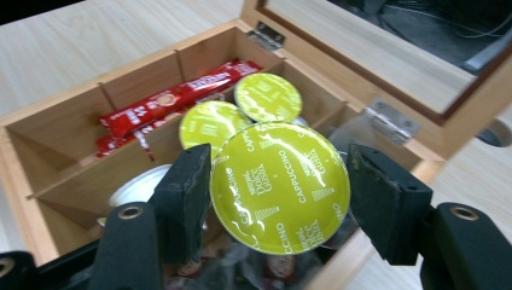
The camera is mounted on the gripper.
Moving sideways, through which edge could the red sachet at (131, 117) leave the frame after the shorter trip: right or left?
left

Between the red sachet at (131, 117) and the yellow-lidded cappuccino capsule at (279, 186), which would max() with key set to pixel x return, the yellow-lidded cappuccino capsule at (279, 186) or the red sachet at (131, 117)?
the yellow-lidded cappuccino capsule

